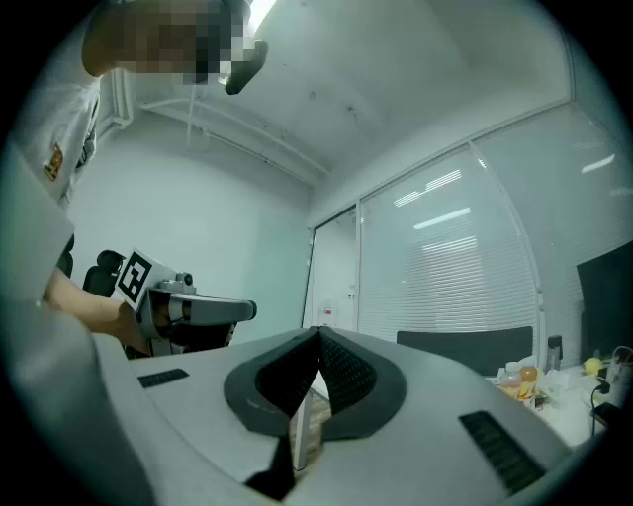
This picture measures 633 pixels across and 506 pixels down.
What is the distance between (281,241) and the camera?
6.781 ft

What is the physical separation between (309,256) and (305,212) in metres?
0.770

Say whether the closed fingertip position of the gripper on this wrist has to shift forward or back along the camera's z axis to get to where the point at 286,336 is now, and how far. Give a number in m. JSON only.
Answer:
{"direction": "back", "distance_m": 0.019}

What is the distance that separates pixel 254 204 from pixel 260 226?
0.369 m

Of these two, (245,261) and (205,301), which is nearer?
(205,301)

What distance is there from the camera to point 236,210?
1.827 metres

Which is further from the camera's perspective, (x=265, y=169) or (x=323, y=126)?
(x=265, y=169)

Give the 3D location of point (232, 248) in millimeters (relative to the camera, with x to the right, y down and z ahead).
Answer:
(-1049, -51, 1690)

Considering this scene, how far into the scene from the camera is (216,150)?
5.985 ft

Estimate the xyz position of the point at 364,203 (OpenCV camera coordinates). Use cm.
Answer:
(52.8, -56.8, 162.0)

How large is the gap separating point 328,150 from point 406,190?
1741 millimetres

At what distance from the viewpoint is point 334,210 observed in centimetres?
200.6

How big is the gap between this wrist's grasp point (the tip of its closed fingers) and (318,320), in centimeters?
239.6

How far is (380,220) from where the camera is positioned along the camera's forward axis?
1358 millimetres

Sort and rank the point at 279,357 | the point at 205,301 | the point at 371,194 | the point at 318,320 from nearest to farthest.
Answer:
the point at 279,357 < the point at 205,301 < the point at 371,194 < the point at 318,320

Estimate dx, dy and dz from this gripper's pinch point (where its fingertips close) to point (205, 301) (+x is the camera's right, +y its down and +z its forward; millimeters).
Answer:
(-109, -2, 21)

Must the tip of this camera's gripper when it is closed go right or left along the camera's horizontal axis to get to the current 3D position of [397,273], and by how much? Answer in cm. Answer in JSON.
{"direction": "right", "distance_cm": 61.4}

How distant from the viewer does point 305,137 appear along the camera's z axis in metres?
2.118

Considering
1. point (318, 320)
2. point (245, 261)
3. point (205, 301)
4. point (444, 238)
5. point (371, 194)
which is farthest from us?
point (318, 320)

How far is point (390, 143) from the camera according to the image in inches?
59.38

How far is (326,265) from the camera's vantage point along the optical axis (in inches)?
90.88

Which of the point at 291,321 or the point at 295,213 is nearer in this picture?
the point at 291,321

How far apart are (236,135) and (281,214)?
1526 millimetres

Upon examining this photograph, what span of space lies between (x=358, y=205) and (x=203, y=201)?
1.955m

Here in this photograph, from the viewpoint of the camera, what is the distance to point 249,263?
1759 millimetres

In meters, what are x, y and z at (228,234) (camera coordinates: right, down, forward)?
(-1.116, -0.225, 1.699)

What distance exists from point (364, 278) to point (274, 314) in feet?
3.897
